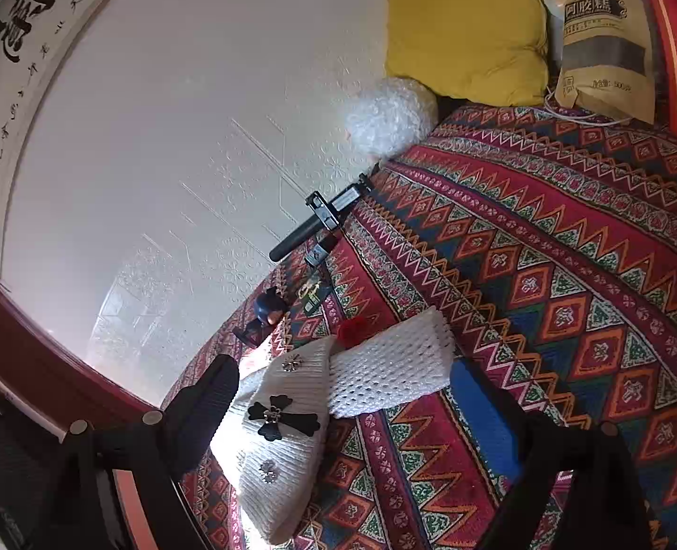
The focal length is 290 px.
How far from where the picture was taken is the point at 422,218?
1.136 ft

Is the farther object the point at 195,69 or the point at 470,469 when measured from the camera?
the point at 195,69

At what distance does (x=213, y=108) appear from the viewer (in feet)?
1.656

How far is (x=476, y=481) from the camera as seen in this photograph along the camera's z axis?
0.135 metres

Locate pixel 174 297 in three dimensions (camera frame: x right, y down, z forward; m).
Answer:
(-0.448, 0.063, 0.704)

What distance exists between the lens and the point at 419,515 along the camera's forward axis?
142 mm

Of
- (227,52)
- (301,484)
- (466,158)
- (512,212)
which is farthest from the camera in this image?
(227,52)

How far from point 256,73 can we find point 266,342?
1.749 ft

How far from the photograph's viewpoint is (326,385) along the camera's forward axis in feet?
0.817

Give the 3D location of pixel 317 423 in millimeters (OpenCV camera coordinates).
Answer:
(-18, 130, 229)

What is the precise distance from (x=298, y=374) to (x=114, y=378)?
1024 mm

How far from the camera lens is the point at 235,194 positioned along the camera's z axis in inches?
24.04

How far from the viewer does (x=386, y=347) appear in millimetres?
235

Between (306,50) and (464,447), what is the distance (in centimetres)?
68.8

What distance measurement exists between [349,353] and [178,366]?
81.4cm

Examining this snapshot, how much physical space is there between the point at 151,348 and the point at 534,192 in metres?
1.011

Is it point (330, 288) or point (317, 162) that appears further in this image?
point (317, 162)

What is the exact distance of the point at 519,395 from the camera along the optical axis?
15.2 centimetres

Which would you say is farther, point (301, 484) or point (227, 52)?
point (227, 52)

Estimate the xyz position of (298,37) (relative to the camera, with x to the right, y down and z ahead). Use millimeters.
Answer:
(-84, -500, 458)

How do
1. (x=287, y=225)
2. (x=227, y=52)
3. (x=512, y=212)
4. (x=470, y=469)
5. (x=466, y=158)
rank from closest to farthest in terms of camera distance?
(x=470, y=469) → (x=512, y=212) → (x=466, y=158) → (x=227, y=52) → (x=287, y=225)

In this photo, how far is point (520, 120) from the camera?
0.308m

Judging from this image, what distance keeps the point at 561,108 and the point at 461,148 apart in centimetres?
17.4
